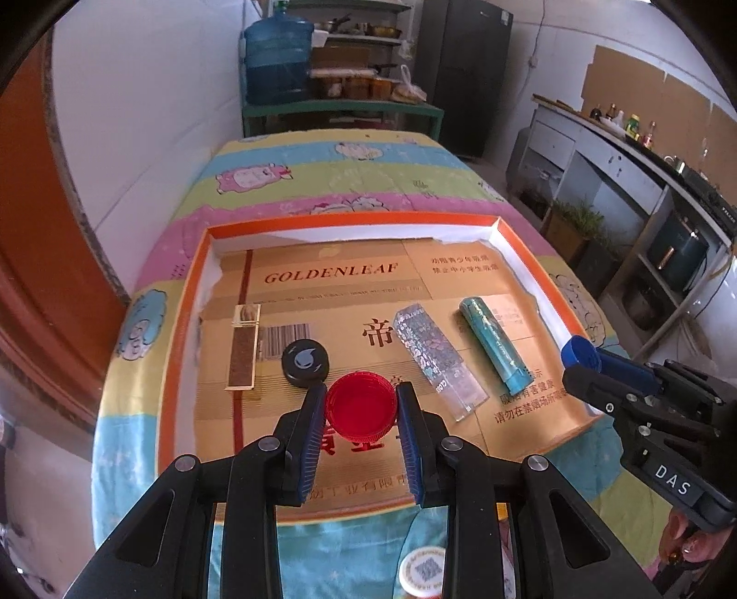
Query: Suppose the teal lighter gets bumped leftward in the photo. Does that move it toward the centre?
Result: yes
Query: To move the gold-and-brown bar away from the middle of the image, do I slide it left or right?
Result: left
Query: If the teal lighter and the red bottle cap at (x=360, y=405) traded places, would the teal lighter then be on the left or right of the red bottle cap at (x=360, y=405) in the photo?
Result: left
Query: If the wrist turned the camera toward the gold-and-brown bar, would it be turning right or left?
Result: left
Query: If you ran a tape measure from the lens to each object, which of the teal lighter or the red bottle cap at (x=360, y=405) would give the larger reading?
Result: the teal lighter
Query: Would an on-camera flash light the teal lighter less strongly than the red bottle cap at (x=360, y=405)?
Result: yes
